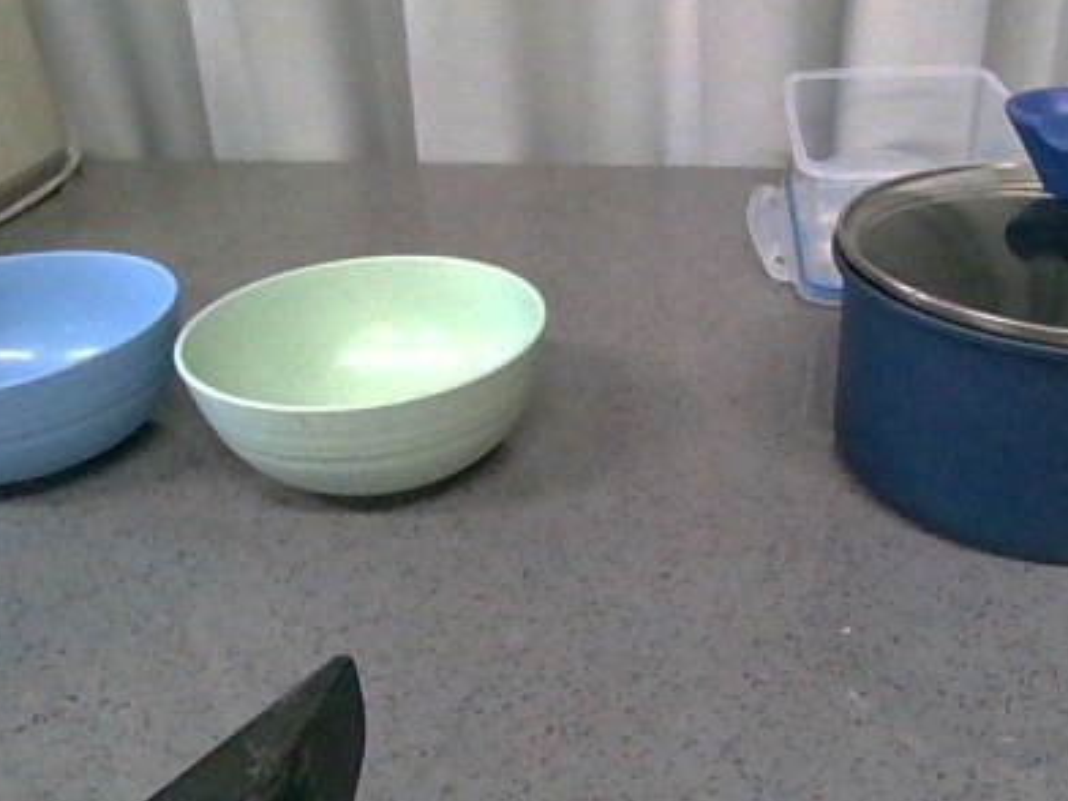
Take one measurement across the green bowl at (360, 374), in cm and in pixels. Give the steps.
Real size: about 12.3 cm
Opposite edges: (183, 375), (532, 375)
Size in the image = 532 - 183 = 349 px
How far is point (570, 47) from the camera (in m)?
0.750
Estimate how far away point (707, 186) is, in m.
0.715
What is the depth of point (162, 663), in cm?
32.7
